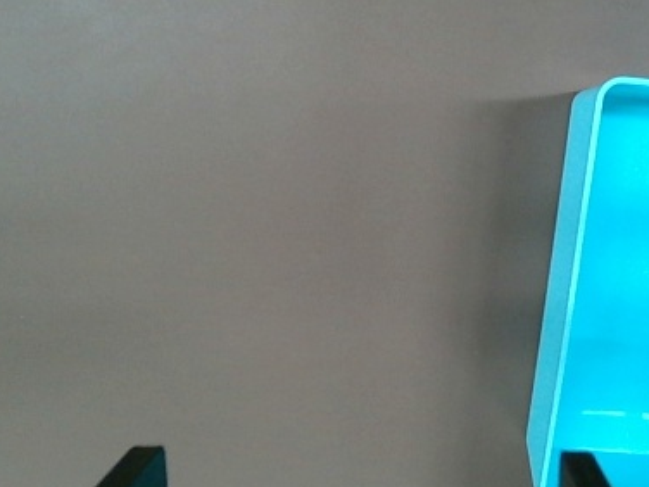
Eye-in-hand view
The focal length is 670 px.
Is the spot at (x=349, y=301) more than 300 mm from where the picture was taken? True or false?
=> True.
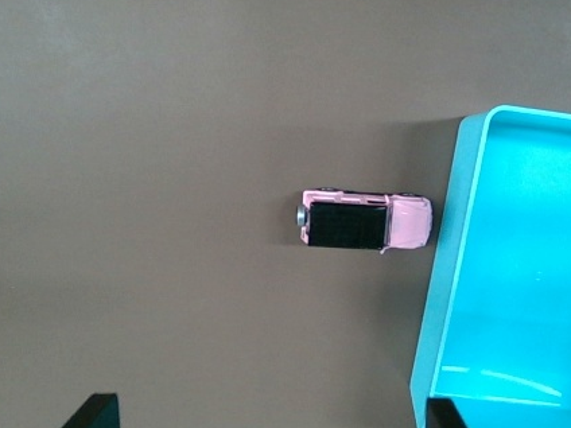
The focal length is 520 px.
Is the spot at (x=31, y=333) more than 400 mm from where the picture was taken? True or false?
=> True.
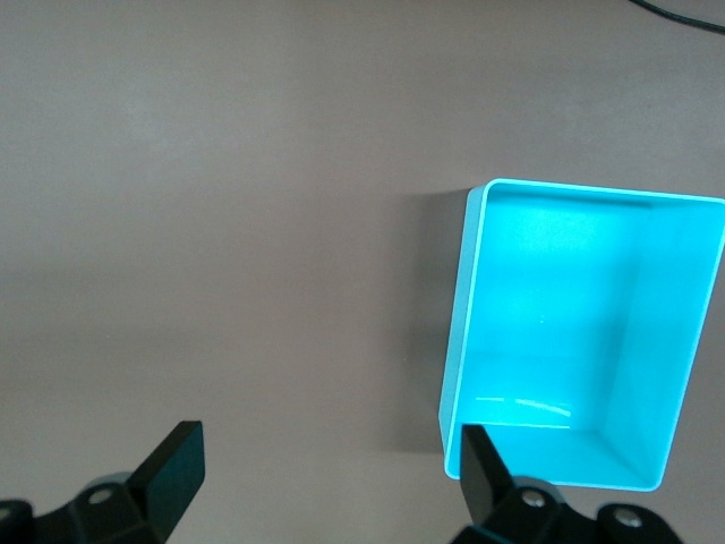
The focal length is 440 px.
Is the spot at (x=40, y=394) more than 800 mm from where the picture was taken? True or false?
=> False.
